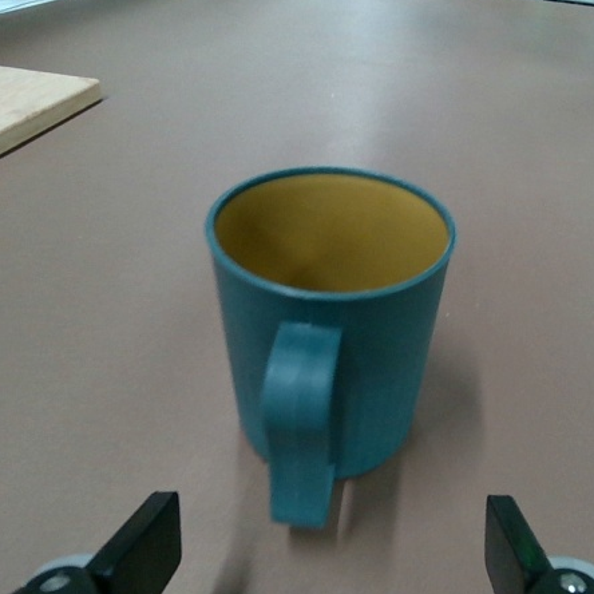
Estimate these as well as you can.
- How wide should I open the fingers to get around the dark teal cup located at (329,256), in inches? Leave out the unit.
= 2.8
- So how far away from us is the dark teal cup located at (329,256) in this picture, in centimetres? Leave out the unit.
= 21.6
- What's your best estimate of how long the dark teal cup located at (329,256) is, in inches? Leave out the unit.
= 4.7
